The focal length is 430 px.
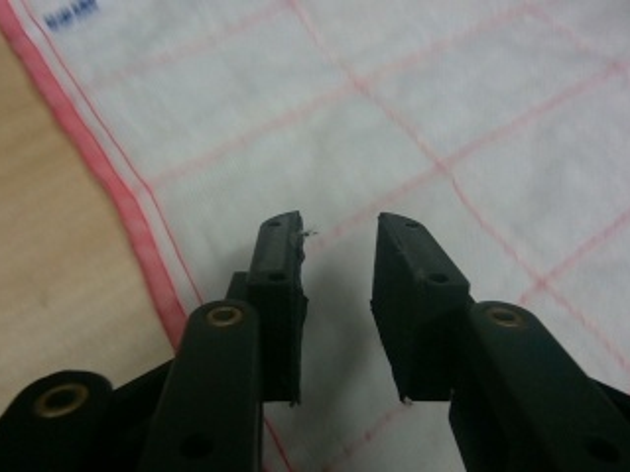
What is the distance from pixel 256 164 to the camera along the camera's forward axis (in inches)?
5.47

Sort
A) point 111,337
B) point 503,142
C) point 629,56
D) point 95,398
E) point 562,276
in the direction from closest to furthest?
1. point 95,398
2. point 111,337
3. point 562,276
4. point 503,142
5. point 629,56

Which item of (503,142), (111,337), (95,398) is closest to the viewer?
(95,398)

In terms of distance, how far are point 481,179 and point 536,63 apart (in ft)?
0.226

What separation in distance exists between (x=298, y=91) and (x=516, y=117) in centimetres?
8.1

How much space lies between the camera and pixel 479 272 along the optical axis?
127 millimetres

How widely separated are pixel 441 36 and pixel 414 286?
0.142 m

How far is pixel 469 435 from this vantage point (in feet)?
0.220

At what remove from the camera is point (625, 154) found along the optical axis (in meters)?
0.155

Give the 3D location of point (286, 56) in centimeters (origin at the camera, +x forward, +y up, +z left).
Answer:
(16.5, 7.0, 1.1)

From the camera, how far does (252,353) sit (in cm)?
6.1

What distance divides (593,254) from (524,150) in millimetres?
42

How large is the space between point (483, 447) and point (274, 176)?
9.8 cm

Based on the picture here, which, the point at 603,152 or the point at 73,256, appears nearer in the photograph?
the point at 73,256

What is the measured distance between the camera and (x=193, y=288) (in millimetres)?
117

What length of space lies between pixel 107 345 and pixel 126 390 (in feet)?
0.178

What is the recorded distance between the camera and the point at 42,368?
0.339 ft

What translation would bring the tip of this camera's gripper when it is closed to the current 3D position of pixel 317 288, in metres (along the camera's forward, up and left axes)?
(0.007, -0.007, 0.005)

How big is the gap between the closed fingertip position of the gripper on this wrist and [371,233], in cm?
2.2

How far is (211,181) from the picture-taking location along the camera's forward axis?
13.4cm

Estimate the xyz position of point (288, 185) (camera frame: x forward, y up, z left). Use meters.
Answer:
(0.136, 0.016, 0.009)

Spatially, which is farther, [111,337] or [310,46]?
[310,46]

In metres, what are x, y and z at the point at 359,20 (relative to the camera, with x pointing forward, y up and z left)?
(0.179, 0.090, -0.018)

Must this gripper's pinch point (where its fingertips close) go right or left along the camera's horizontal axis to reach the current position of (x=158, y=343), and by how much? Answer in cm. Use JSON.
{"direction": "left", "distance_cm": 4.6}

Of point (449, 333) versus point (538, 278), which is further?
point (538, 278)

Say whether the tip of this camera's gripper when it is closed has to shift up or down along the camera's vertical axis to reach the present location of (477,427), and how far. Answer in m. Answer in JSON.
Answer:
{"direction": "down", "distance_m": 0.021}

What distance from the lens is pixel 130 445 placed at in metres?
0.054
